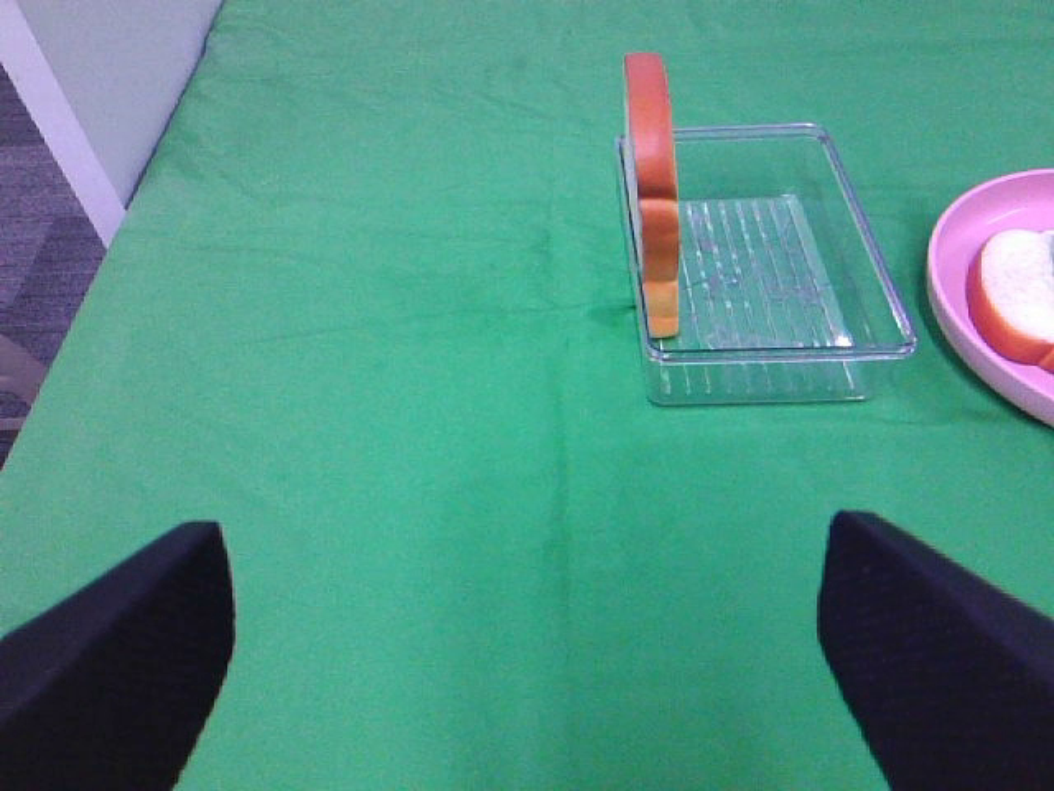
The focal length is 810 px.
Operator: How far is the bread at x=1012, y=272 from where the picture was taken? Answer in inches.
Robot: Around 18.5 inches
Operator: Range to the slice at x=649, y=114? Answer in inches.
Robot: Around 15.7 inches
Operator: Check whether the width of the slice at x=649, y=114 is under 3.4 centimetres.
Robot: Yes
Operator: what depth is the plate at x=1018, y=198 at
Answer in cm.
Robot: Around 51.1 centimetres
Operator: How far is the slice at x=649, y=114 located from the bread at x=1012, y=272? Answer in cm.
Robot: Around 23.9 centimetres
